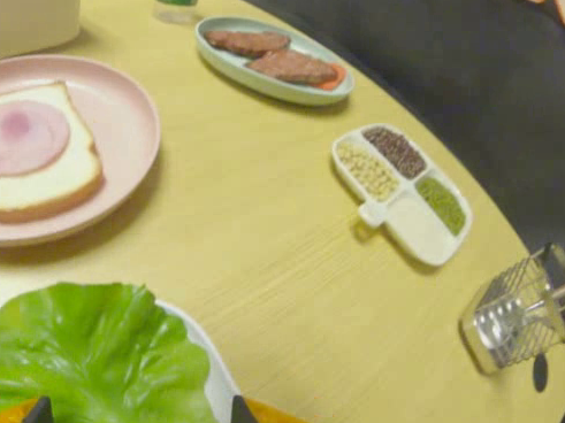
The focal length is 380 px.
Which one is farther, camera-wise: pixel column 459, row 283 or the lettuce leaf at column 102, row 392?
Pixel column 459, row 283
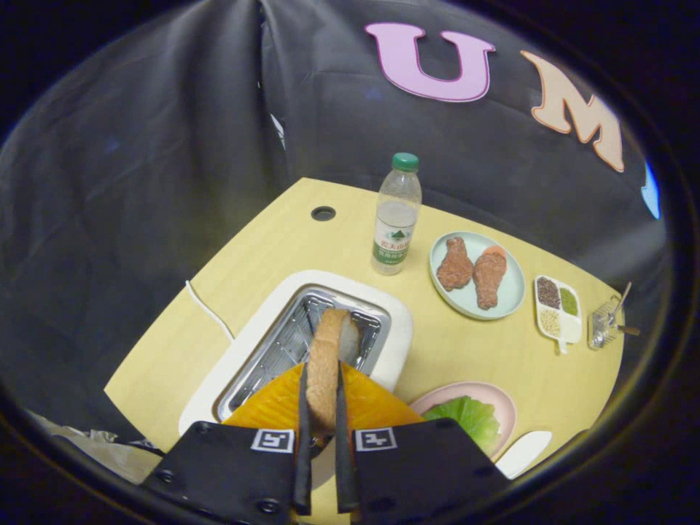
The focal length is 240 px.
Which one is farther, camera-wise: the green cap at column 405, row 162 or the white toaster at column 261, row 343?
The green cap
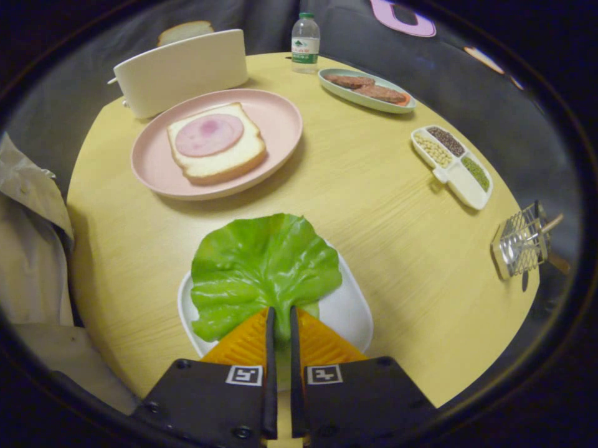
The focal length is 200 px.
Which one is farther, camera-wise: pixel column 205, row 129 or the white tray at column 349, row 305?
Pixel column 205, row 129
